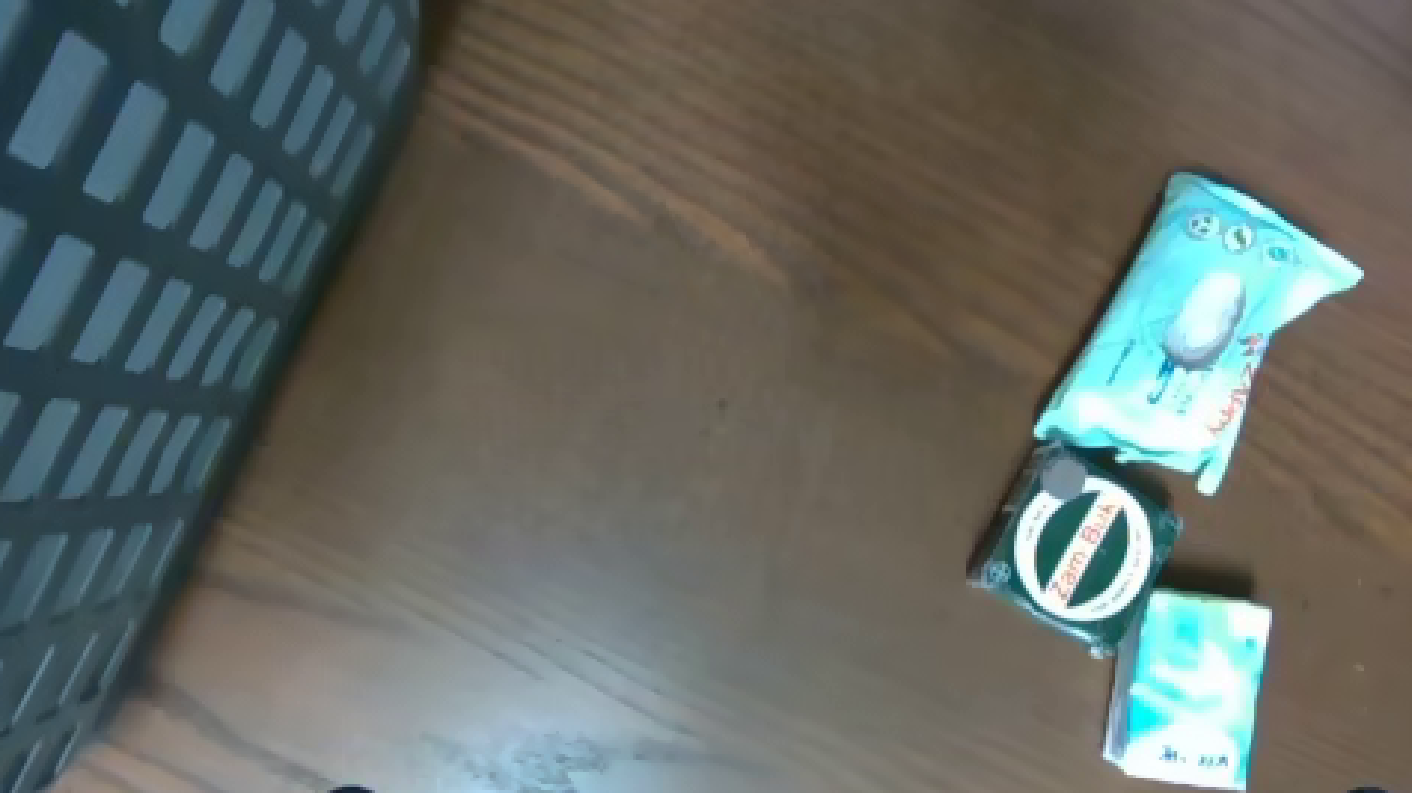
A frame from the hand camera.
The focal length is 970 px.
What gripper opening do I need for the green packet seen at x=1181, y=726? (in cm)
Approximately 5.5 cm.
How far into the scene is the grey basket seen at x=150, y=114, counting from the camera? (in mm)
Approximately 212 mm.
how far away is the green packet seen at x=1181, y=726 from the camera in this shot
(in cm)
Approximately 37.6 cm.
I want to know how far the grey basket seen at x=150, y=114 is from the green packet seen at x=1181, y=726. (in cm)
Approximately 37.2 cm.
